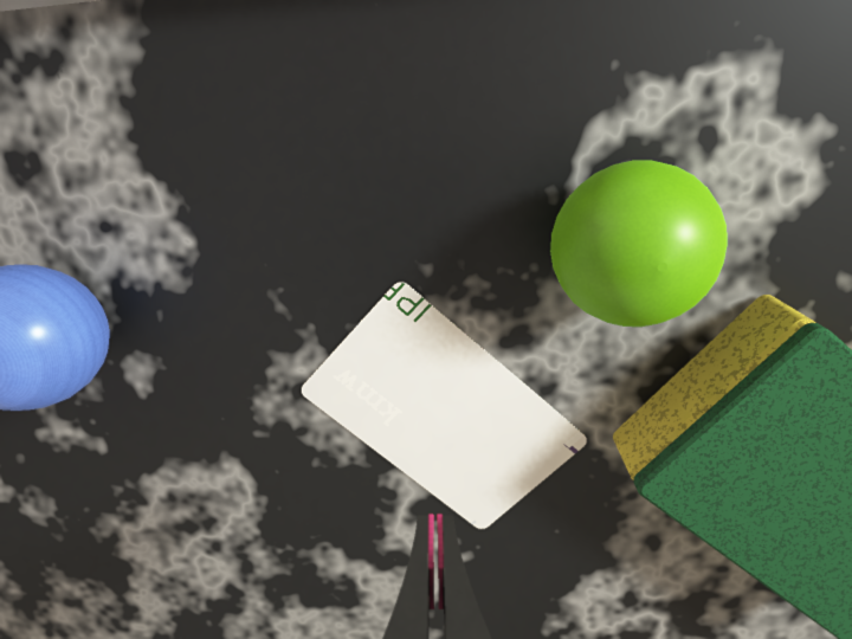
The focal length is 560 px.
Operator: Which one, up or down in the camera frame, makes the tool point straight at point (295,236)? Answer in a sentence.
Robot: The gripper, to aim squarely at point (295,236), must move in the image up.
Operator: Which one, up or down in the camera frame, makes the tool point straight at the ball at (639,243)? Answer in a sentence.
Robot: The gripper, to aim squarely at the ball at (639,243), must move in the image up.
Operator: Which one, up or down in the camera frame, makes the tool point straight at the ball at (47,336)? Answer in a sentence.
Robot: The gripper, to aim squarely at the ball at (47,336), must move in the image up.
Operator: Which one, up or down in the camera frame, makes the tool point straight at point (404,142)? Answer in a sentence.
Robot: The gripper, to aim squarely at point (404,142), must move in the image up.
